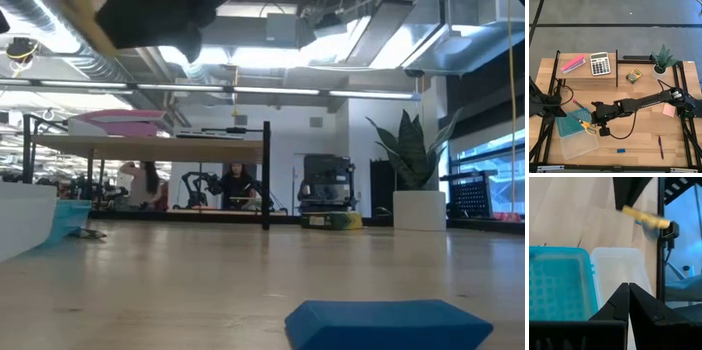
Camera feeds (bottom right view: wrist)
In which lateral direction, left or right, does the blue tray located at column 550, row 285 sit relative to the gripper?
In the photo, the blue tray located at column 550, row 285 is found to the left of the gripper.
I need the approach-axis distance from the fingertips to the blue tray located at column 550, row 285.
Moving straight along its axis, the tool tip reaches the level of the blue tray located at column 550, row 285 after 16cm.
